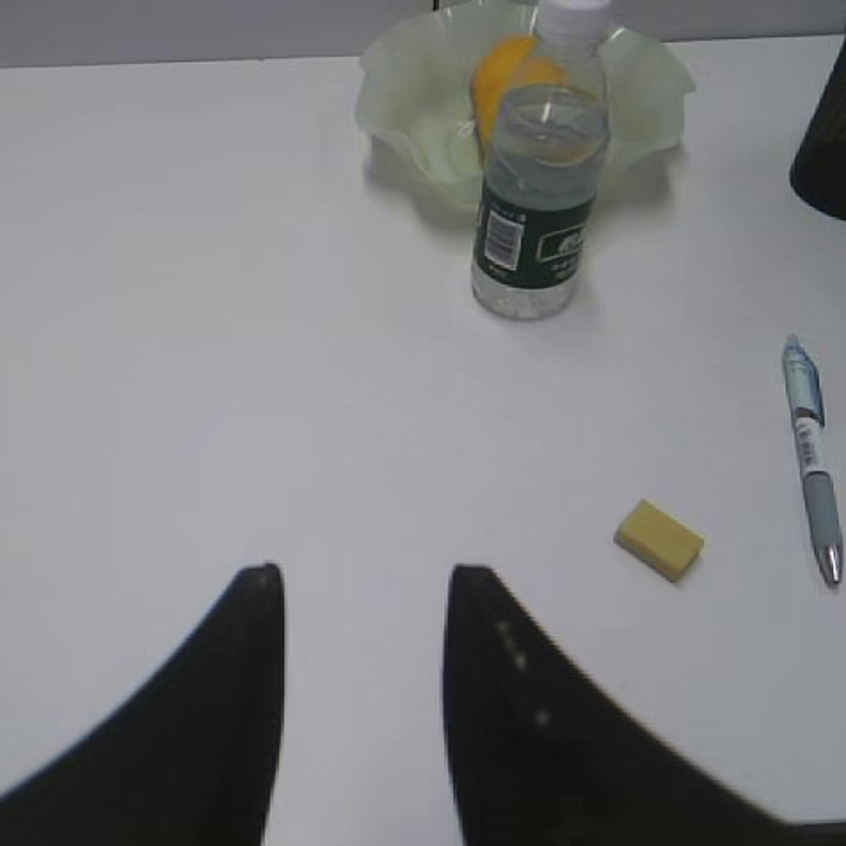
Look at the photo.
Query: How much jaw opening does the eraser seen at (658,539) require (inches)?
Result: 0.9
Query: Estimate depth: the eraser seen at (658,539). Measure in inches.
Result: 15.2
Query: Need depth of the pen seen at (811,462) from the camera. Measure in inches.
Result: 16.2
